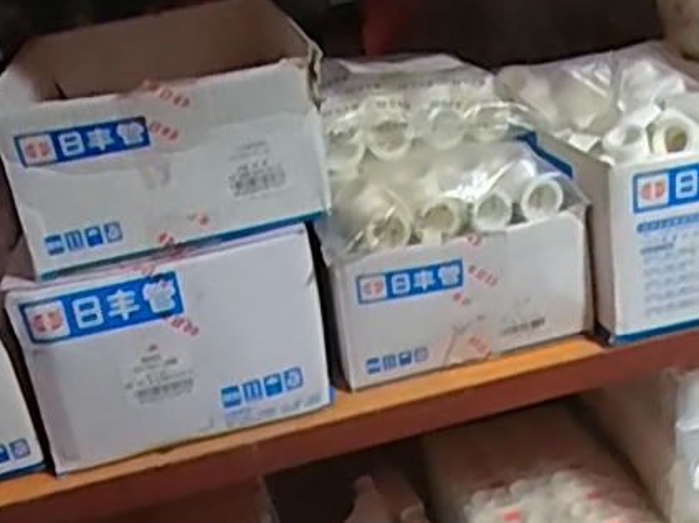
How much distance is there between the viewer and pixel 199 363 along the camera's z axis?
2.099ft

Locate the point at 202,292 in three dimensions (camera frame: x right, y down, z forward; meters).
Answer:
(-0.096, 0.020, 0.622)

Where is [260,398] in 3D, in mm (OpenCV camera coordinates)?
(-62, 95, 664)

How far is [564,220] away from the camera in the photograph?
0.67 metres

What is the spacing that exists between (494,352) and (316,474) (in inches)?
13.93

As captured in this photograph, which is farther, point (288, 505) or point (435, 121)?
point (288, 505)

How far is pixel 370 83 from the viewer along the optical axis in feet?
2.27

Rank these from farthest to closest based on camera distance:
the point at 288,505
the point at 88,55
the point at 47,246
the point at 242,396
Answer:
the point at 288,505 → the point at 88,55 → the point at 242,396 → the point at 47,246

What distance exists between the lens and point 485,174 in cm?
65.8

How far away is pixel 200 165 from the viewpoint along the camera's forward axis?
0.59 metres

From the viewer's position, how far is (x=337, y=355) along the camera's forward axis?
2.253 ft

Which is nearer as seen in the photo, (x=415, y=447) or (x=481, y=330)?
(x=481, y=330)

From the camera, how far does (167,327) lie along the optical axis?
620 millimetres

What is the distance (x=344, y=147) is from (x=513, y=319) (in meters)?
0.18

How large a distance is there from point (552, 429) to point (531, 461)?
5.7cm

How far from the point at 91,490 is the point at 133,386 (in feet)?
0.24

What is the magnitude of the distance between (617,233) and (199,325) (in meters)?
0.30

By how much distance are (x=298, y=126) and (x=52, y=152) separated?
146 mm

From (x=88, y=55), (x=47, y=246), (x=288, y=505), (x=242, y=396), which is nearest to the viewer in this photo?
(x=47, y=246)

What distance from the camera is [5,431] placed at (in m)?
0.64

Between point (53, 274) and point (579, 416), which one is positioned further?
point (579, 416)

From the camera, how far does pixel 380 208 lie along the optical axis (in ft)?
2.11

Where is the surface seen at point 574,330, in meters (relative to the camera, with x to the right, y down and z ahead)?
(0.173, 0.054, 0.721)
